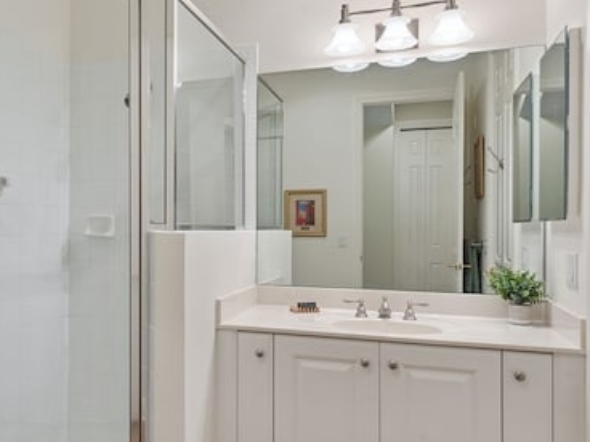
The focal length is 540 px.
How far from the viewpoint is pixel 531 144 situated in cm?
225

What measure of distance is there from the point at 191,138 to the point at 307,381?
1.02 metres

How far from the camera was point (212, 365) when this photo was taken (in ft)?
6.57

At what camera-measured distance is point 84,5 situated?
5.75 ft

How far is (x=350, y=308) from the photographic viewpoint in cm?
253

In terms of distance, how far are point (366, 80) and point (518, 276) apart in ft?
3.50

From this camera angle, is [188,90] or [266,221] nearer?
[188,90]

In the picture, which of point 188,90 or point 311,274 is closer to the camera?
point 188,90

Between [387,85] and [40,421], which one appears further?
[387,85]

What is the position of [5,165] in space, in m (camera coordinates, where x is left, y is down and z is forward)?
(1.05, -0.20, 1.81)

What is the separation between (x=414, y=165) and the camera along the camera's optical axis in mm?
2529

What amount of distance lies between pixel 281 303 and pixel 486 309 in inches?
34.8

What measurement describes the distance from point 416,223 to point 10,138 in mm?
1731

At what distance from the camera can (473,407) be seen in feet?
6.08

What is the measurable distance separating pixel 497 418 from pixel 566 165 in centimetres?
88

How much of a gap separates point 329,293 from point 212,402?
2.65 ft

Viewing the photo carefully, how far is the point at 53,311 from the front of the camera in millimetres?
1960

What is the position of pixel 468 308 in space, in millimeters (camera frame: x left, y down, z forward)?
(-726, 376, 2419)

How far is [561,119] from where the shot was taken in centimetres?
203

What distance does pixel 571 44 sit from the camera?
1.95 metres

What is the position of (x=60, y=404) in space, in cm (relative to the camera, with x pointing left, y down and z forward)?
(89, 70, 191)
